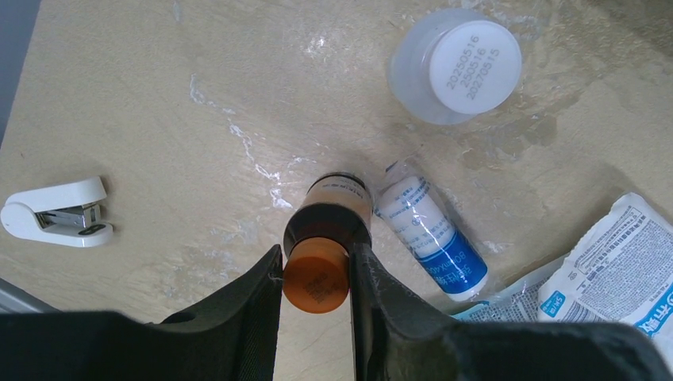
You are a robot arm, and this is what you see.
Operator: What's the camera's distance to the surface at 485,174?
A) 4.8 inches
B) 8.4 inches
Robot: B
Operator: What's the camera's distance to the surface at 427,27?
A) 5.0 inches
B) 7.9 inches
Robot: A
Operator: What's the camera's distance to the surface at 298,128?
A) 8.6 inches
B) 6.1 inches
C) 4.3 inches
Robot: A
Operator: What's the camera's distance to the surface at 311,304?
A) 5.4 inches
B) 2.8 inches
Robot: A
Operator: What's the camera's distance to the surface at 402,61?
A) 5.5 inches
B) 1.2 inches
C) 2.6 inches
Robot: A
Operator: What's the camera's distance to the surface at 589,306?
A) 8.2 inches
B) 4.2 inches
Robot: A
